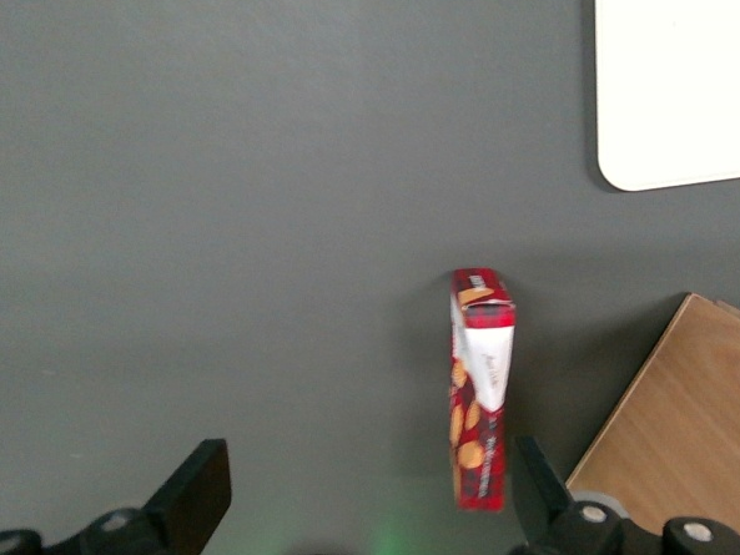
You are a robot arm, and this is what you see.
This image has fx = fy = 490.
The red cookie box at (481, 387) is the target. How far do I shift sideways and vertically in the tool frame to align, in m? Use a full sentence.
The alignment correction needed for the red cookie box at (481, 387) in the end effector's frame is 0.079 m right and 0.072 m down.

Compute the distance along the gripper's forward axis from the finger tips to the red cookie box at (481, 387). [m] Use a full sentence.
Depth-wise, along the approach, the red cookie box at (481, 387) lies in front of the fingers by 0.234 m.

